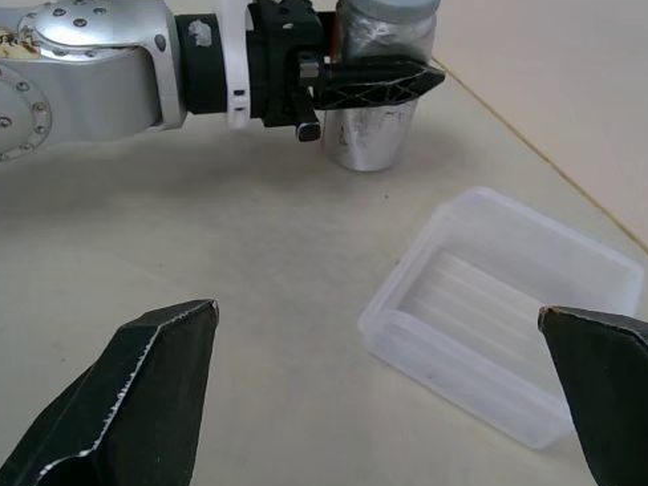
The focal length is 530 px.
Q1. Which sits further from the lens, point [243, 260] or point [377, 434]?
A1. point [243, 260]

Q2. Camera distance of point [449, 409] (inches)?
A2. approx. 9.3 inches

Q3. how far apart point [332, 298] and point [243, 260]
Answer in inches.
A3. approx. 2.0 inches

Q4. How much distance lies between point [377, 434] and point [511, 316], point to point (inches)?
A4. approx. 3.9 inches

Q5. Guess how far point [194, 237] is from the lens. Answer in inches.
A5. approx. 11.2 inches

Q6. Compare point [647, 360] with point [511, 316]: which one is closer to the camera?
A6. point [647, 360]

